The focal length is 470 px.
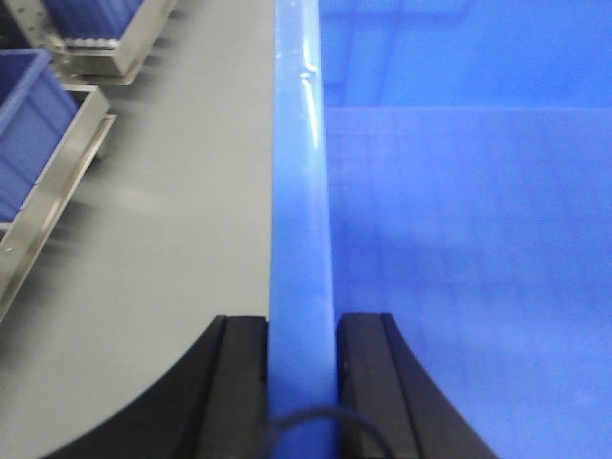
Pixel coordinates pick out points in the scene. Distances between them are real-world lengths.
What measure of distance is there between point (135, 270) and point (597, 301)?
1087 millimetres

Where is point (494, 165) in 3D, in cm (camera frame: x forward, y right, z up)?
(31.4, 13.2, 2.8)

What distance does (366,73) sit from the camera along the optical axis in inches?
13.10

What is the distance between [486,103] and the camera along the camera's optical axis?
336 mm

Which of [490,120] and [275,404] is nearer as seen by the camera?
[275,404]

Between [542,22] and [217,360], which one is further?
[542,22]

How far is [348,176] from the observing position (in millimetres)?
331

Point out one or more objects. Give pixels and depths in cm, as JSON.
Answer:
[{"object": "blue bin", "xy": [301, 172], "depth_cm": 11.1}]

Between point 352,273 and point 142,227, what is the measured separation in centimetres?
108.8

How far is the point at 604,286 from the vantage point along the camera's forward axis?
30.5 centimetres

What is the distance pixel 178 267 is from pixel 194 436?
1.177 m

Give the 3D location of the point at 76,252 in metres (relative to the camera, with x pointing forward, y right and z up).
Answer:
(1.268, -0.580, -0.119)

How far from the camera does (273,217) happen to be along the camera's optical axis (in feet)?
0.350

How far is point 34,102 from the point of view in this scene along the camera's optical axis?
3.692ft

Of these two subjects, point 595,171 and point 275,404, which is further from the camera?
point 595,171

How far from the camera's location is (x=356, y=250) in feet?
1.032

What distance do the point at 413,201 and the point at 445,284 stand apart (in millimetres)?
57

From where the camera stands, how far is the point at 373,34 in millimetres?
306
